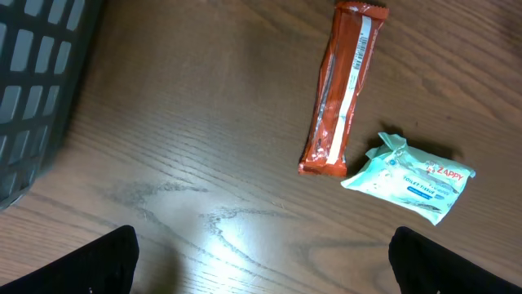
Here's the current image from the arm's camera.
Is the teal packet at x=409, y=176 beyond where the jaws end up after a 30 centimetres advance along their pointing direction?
no
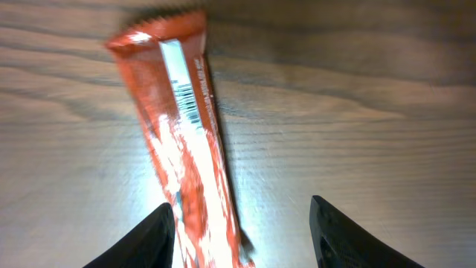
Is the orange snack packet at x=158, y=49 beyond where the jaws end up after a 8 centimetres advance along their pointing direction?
no
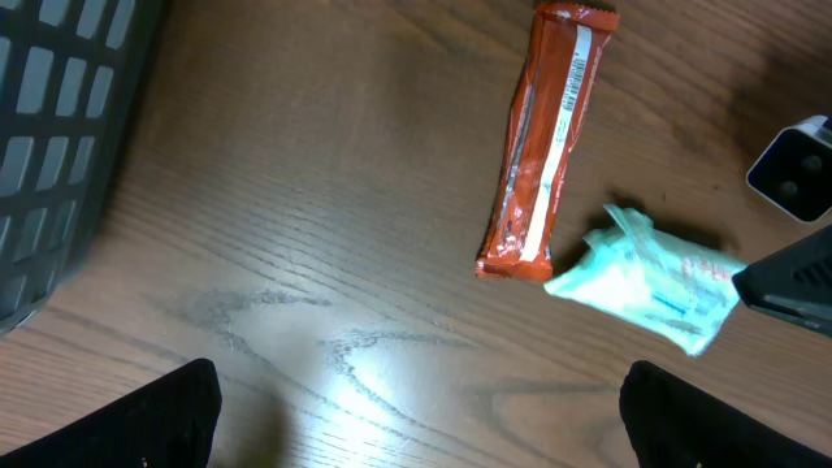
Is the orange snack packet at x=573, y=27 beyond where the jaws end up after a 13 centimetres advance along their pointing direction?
yes
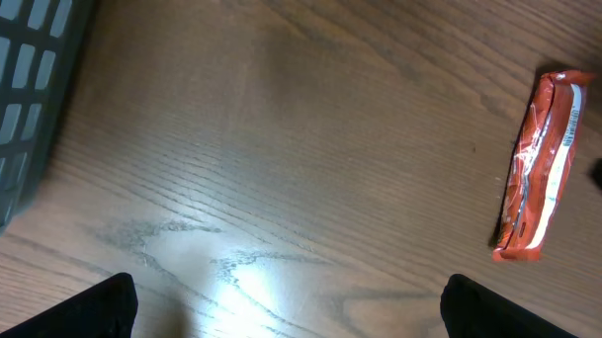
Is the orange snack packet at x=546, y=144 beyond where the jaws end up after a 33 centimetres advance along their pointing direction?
no
